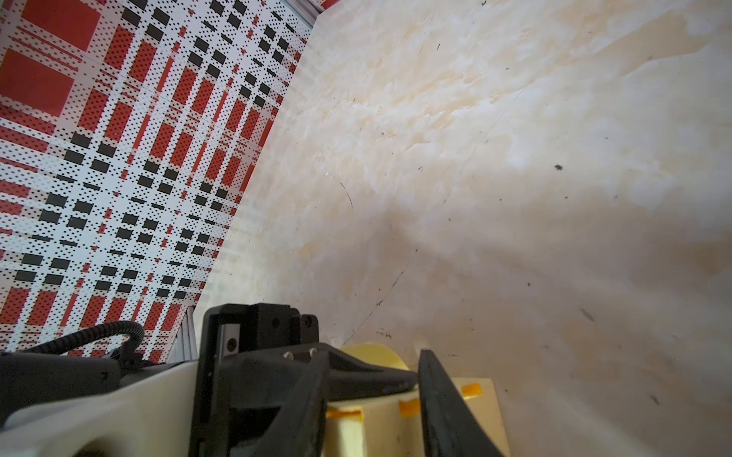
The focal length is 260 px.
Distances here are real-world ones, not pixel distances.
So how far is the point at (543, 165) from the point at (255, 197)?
Approximately 50 cm.
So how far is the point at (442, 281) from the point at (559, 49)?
Approximately 17 cm.
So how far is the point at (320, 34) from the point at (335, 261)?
Approximately 49 cm.
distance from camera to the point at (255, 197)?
Approximately 52 cm.
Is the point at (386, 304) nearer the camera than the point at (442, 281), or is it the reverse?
The point at (442, 281).
